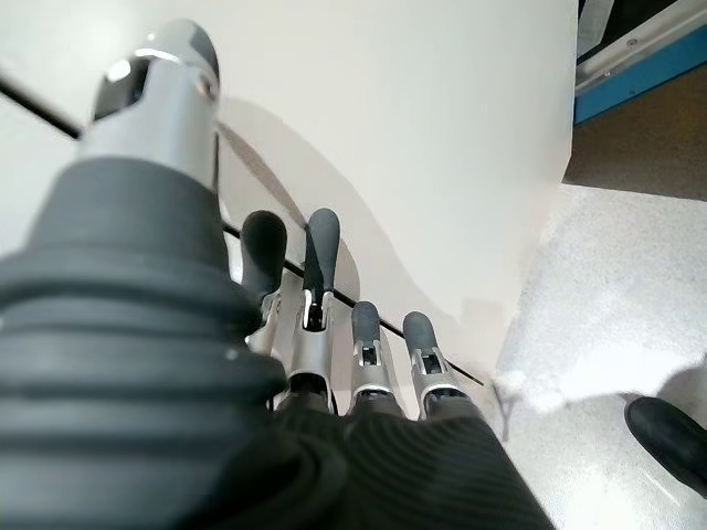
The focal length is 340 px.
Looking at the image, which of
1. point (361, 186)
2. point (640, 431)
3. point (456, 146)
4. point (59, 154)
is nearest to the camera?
point (59, 154)

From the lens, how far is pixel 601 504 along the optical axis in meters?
0.433

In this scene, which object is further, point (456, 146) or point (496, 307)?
point (496, 307)

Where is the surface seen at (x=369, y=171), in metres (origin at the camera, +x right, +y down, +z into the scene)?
(0.020, -0.037, 0.178)

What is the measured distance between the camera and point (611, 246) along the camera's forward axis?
538 mm

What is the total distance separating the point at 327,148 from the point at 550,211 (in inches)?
20.16

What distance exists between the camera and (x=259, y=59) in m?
0.116

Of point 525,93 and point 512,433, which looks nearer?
point 525,93

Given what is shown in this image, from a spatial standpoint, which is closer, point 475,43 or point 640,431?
point 475,43

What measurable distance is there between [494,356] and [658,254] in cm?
27.8

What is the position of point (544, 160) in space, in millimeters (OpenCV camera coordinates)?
(261, -101, 435)

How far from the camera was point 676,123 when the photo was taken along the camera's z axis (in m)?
0.568

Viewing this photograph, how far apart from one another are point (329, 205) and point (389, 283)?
8.6 cm

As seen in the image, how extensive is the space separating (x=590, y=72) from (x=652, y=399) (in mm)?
411

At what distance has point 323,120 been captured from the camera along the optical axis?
144mm

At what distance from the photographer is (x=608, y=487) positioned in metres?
0.438

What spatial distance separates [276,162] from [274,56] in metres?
0.035

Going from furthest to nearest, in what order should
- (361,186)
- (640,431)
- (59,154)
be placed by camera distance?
(640,431) > (361,186) > (59,154)

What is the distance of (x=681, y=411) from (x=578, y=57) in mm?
442

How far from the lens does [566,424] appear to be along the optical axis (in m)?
0.474

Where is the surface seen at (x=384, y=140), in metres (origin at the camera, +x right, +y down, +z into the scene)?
(0.028, -0.053, 0.181)

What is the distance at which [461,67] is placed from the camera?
222 millimetres

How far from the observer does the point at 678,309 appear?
0.476 m
